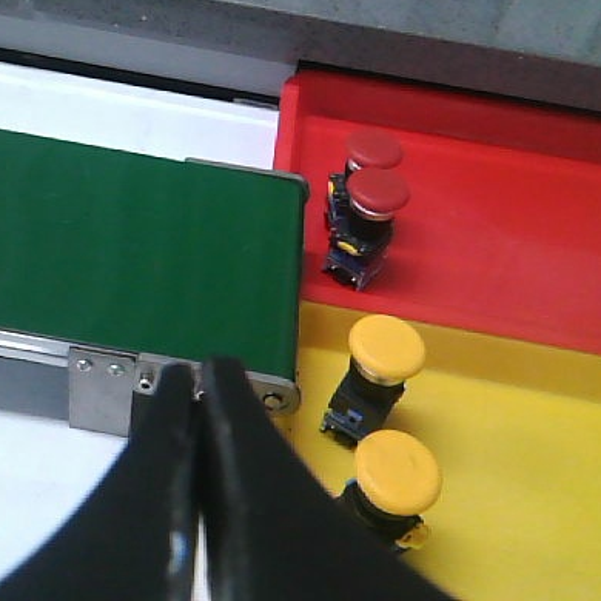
How far should the jaws open to grab the yellow button at <396, 470>?
3.6 cm
How far should the jaws open to grab the red-capped button at <373, 147>?
3.5 cm
closer one? the yellow button at <396, 470> / the red-capped button at <373, 147>
the yellow button
Estimate the camera's range to the yellow tray at <564, 447>.
43.1 cm
Now find how far the yellow tray at <564, 447> is from the red-capped button at <373, 147>.
20.7 cm
